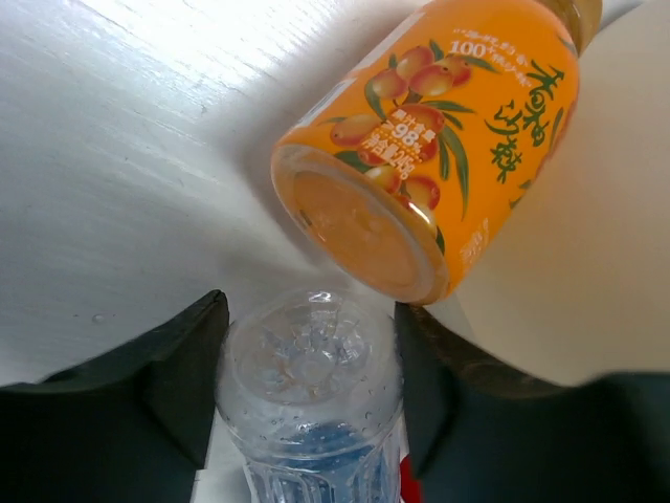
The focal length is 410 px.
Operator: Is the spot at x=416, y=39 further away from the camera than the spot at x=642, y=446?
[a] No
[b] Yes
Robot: [b]
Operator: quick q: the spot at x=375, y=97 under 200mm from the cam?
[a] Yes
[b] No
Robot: [a]
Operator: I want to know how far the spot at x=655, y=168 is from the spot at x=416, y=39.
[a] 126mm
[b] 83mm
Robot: [b]
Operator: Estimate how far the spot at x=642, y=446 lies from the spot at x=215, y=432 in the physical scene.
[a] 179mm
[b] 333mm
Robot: [a]
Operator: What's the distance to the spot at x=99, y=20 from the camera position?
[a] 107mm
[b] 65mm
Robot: [a]
